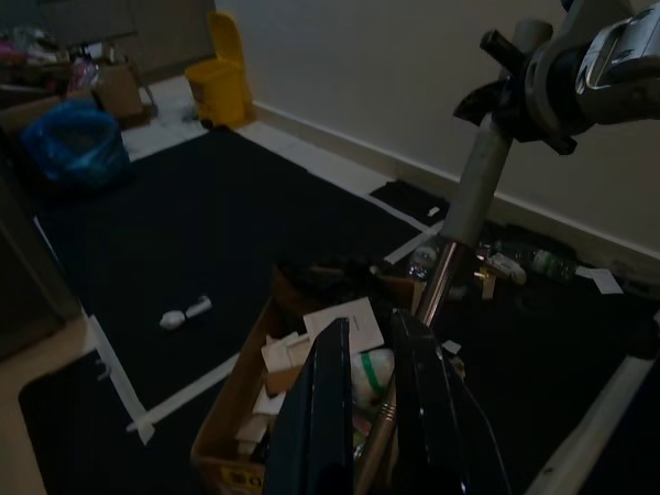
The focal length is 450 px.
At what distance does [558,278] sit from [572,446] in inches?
14.89

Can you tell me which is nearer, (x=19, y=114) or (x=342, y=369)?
(x=342, y=369)

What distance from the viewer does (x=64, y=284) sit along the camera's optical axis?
91.8cm

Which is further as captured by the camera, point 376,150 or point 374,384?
point 376,150

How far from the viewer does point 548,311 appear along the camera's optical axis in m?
0.901

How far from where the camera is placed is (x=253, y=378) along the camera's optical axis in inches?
28.89

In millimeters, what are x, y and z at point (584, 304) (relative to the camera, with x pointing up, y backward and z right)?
(-115, -910, 518)

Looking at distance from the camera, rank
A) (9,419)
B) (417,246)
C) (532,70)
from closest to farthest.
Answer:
(532,70) → (9,419) → (417,246)

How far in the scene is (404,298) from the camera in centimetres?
80.4

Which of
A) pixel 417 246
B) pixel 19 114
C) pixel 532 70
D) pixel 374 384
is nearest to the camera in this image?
pixel 532 70

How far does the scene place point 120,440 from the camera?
756 millimetres

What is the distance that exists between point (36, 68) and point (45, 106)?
0.152 m

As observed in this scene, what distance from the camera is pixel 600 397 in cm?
74.7

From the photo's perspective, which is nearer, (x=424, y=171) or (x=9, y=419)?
(x=9, y=419)

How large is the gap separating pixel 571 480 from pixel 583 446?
6.2 cm

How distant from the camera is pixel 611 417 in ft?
2.358

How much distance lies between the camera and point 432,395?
0.081 metres

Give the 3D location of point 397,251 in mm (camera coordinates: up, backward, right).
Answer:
(-9, -1083, 162)

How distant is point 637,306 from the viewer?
893mm

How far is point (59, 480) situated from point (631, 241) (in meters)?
1.159

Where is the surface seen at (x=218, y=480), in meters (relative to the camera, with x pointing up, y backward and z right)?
(-0.307, -0.586, -0.148)

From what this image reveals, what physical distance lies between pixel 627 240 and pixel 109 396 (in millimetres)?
1087

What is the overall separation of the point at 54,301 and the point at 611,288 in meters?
1.165
